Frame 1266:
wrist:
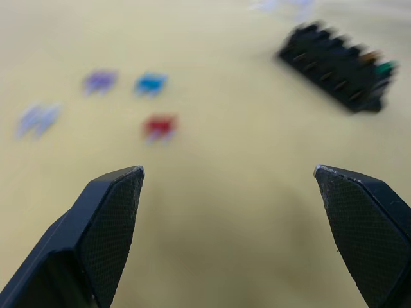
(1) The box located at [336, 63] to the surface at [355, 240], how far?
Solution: Roughly 0.179 meters
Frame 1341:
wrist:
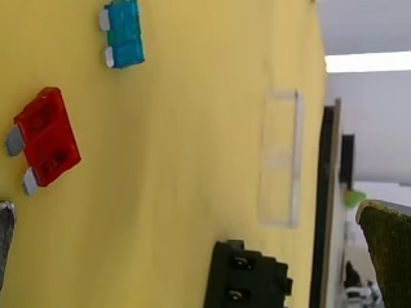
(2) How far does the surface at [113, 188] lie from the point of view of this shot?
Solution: Roughly 0.138 meters
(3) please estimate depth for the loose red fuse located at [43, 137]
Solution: Roughly 0.101 meters
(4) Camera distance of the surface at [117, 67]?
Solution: Roughly 0.134 meters
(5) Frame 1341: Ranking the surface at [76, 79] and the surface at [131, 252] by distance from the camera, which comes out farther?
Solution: The surface at [131, 252]
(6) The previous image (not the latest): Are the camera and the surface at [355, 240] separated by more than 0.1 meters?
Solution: No
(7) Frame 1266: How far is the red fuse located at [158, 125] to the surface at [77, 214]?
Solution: Roughly 0.111 meters
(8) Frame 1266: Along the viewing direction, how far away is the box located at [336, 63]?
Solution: Roughly 0.208 meters
